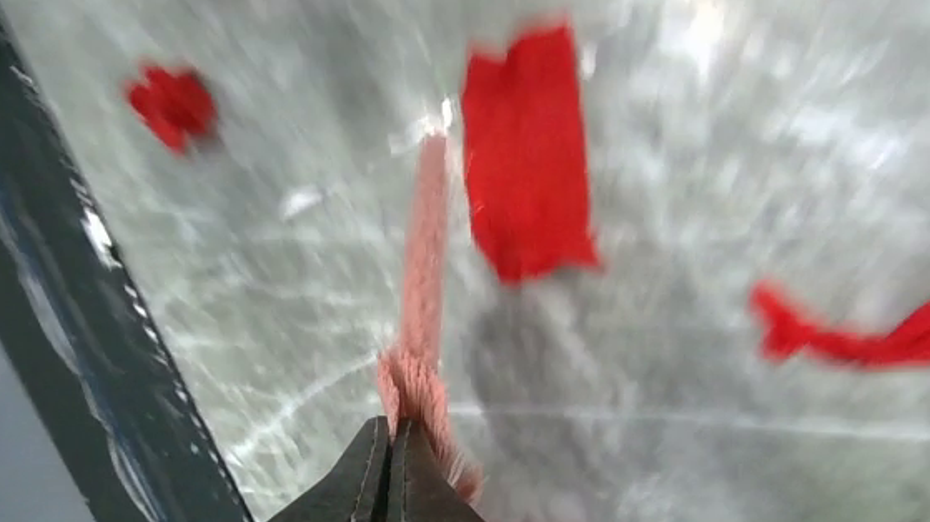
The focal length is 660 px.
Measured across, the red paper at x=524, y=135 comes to 4.8 centimetres.
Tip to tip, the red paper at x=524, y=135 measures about 8.8 centimetres.
